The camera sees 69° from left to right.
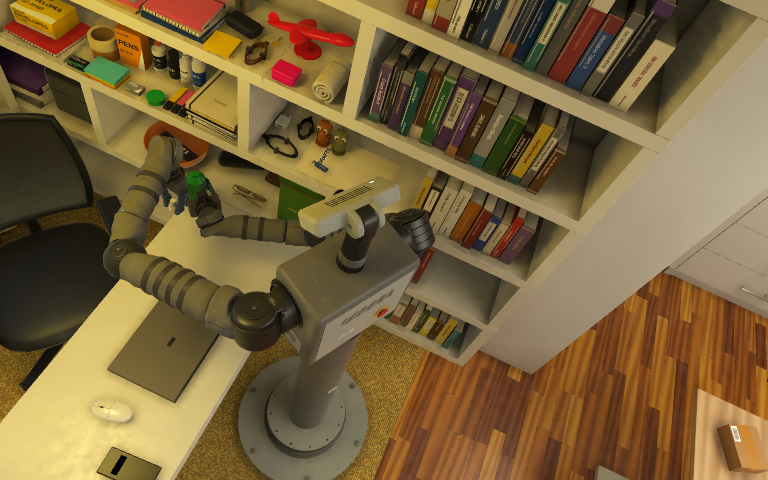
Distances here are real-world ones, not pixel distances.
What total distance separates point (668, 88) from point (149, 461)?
1.596 m

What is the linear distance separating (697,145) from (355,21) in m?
1.000

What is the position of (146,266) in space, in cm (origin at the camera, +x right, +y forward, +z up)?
(-55.1, 129.1, -6.1)

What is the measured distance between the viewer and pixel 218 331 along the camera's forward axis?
125.0cm

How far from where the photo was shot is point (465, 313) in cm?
197.6

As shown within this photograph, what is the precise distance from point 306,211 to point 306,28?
0.633 m

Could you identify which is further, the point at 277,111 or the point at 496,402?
the point at 496,402

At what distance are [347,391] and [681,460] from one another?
5.358 feet

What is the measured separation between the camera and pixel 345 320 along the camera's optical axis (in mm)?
1314

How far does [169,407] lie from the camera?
159.6cm

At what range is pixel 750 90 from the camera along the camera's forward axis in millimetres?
1334

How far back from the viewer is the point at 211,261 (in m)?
1.874

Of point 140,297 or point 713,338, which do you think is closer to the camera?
point 140,297

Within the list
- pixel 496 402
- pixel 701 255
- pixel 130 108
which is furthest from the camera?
pixel 701 255

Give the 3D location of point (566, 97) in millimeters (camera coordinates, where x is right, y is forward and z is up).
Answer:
(389, 1187, 304)

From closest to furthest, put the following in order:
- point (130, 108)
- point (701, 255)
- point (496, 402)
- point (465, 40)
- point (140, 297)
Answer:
point (465, 40)
point (140, 297)
point (130, 108)
point (496, 402)
point (701, 255)

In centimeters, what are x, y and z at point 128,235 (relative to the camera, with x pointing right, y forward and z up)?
(-61.5, 133.9, 1.1)

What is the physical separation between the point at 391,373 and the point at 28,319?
4.771 feet

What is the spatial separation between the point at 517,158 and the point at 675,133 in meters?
0.361

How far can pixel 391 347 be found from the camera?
8.646ft

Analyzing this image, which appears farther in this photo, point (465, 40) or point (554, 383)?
point (554, 383)

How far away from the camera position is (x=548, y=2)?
3.551 feet

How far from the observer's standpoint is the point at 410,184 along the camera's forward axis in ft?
5.961
